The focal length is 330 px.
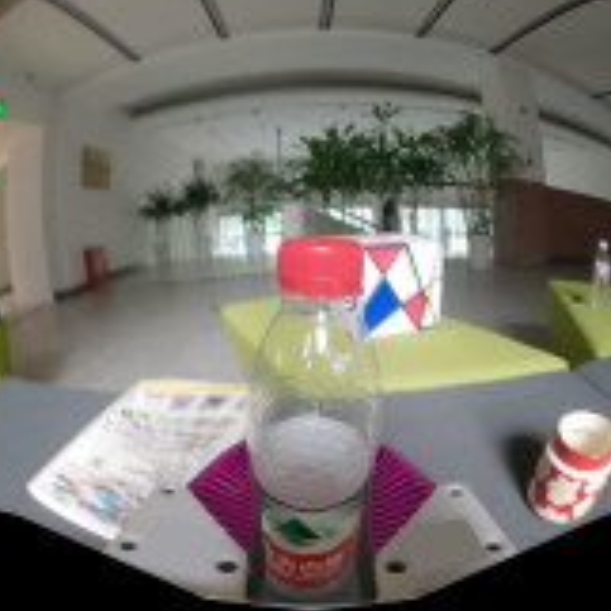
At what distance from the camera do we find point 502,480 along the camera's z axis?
0.919ft

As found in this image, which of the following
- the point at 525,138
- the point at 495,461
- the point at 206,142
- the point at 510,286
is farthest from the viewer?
the point at 206,142

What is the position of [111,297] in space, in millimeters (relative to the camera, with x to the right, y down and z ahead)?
(-2292, -98, 3454)

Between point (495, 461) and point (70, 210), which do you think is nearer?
point (495, 461)

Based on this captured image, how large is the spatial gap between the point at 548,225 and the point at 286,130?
19.212 ft

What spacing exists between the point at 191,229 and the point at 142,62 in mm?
3636

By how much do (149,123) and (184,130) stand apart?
107.0cm

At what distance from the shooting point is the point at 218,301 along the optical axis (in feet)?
9.730

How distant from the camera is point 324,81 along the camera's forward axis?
4.724m

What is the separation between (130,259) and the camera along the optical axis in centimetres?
549.6

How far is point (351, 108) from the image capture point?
5855mm

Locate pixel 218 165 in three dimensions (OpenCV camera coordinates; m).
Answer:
(-2.347, -3.764, 8.134)

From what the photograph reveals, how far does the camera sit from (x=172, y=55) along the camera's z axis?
10.106 ft

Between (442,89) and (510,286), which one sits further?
(442,89)

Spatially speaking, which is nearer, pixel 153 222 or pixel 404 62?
pixel 404 62

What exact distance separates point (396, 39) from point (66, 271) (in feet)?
17.532

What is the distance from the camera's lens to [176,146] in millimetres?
6997

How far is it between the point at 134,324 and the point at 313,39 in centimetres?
386.6

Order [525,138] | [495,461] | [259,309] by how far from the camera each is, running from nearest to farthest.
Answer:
[495,461] < [259,309] < [525,138]

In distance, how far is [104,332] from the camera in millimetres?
2214

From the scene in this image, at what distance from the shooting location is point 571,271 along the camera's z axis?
3483 mm

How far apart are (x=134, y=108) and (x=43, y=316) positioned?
159.71 inches

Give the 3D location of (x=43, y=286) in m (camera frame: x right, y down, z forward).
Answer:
(-3.458, -0.265, 3.330)
